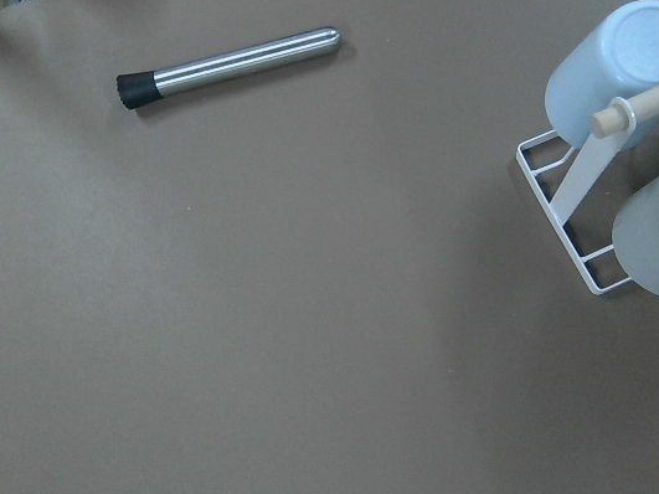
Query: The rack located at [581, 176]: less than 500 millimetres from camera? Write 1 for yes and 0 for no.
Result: 1
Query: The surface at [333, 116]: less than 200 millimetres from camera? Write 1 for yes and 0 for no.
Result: 0
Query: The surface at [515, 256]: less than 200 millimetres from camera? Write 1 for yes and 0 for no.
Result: 0
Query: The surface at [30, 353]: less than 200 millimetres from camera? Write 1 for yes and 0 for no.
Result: 0
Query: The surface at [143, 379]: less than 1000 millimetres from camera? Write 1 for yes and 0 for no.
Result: 1
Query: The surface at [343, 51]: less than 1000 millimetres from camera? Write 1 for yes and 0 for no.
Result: 1
